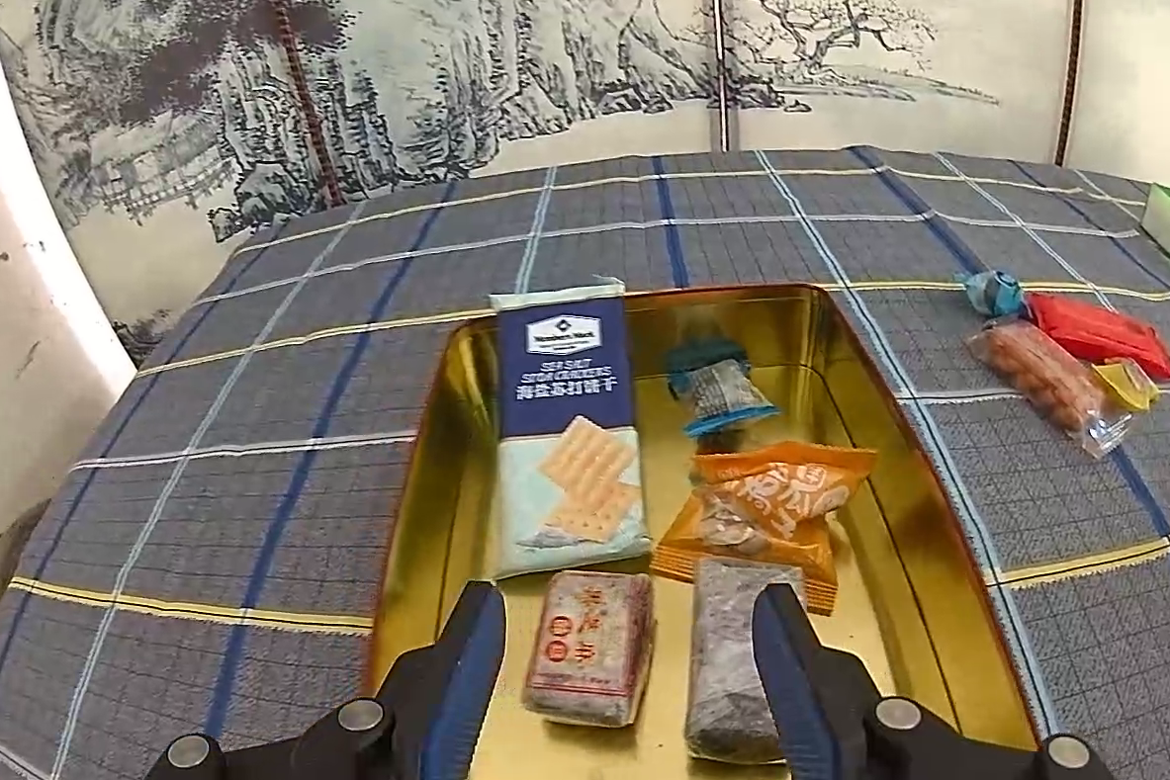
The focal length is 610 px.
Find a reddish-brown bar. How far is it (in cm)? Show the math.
Location: (591, 647)
Edge pixels: (538, 636), (648, 658)
Size in pixels = sqrt((648 - 538)**2 + (658 - 636)**2) = 112 px
Actual size ~ 3.5 cm
Depth = focal length * actual size / size in pixels = 610 * 3.5 / 112 = 19.1 cm
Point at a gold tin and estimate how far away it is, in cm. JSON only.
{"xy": [921, 563], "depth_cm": 19.2}
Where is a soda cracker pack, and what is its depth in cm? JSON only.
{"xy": [570, 434], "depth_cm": 23.4}
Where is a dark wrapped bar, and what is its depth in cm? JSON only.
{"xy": [728, 661], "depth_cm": 16.8}
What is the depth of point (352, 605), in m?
0.225
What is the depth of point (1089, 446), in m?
0.239
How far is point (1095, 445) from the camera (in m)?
0.237
